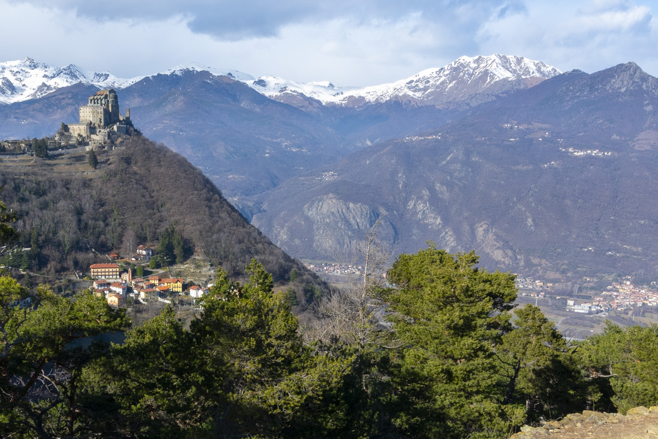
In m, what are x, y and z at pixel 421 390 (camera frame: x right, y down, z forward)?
(2.59, 5.04, 16.22)

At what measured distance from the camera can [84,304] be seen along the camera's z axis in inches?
396

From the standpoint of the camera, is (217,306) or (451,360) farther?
(451,360)

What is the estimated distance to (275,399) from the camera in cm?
1084

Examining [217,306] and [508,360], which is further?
[508,360]

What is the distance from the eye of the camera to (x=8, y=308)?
10333 mm

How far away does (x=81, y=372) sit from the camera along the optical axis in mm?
11142

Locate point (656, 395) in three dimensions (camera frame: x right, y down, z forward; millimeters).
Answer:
(10301, 5785, 18742)

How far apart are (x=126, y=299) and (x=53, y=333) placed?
49.9 m

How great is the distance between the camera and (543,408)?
23.4 m

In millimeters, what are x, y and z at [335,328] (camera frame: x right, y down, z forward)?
(146, 4493, 22437)

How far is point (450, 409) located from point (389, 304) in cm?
588

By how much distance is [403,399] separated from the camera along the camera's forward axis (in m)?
16.2

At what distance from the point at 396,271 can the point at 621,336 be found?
33.7 ft

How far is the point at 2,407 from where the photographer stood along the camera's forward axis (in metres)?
9.77

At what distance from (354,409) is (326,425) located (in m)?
2.43

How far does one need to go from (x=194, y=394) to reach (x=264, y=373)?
60.5 inches

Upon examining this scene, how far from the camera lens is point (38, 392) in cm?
1244

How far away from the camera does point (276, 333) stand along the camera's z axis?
11.4 m

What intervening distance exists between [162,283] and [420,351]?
205ft
